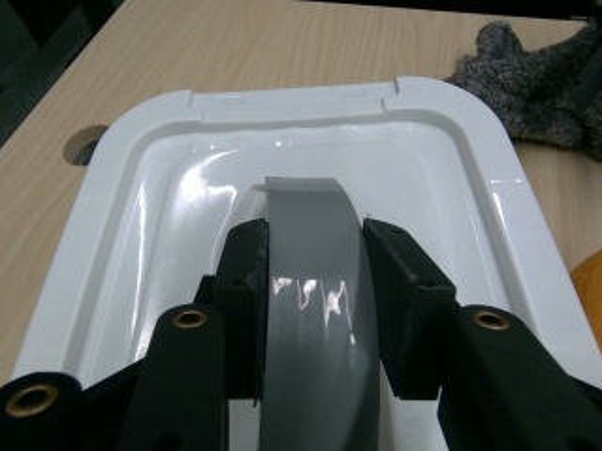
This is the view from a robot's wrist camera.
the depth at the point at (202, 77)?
39.6 cm.
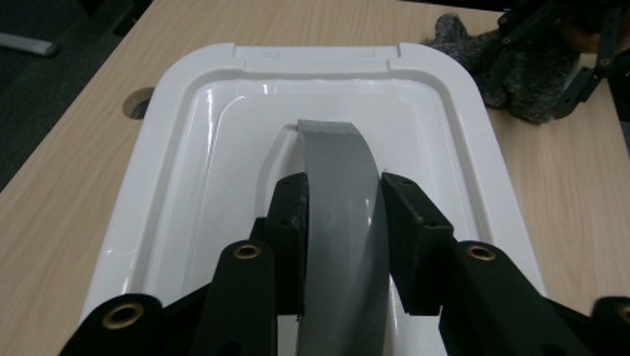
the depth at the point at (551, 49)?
32.9 cm.
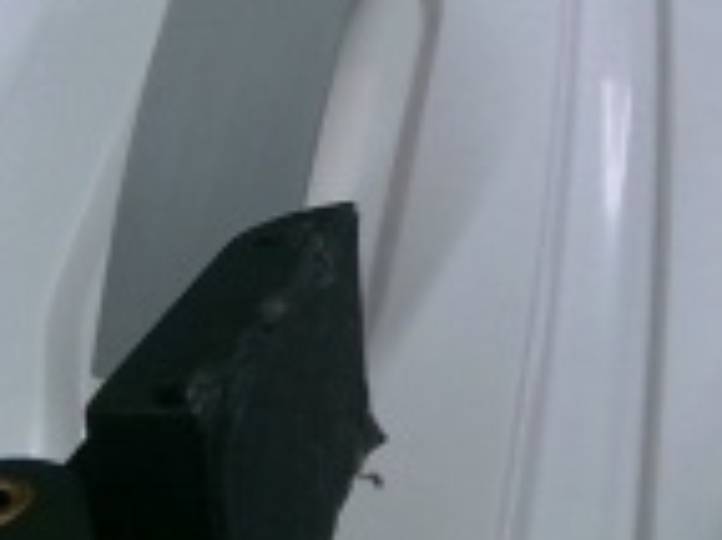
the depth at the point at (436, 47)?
20.5 cm.
